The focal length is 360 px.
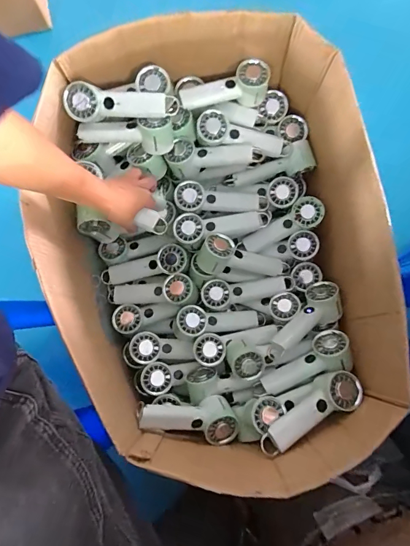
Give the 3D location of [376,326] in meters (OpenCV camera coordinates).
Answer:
(0.284, 0.089, 0.600)

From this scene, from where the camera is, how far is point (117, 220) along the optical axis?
599 mm

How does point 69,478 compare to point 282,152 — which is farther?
point 282,152

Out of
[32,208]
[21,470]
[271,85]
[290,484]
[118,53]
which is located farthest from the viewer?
[271,85]

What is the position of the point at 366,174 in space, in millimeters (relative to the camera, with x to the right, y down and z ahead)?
(264, -161, 592)

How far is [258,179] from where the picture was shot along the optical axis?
2.543 ft

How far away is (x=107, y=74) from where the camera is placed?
676mm

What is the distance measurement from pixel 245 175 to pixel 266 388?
17.14 inches

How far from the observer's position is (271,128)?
770 millimetres

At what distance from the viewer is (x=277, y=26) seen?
60.8 cm

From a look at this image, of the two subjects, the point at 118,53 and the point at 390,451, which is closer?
the point at 118,53

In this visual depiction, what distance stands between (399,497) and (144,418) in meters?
0.436

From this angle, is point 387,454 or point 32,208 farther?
point 387,454

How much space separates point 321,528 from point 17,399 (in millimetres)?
527

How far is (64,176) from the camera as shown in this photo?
0.466 meters

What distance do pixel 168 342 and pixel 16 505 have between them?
0.467m

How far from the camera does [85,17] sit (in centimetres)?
192.5

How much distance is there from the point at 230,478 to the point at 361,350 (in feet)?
1.057

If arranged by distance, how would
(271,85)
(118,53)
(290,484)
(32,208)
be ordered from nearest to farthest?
(290,484), (32,208), (118,53), (271,85)

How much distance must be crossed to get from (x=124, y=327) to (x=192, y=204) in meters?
0.289

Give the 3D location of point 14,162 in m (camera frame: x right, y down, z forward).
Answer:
(-0.220, -0.128, 0.417)

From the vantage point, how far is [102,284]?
803 mm

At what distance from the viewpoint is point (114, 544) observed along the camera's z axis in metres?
0.357
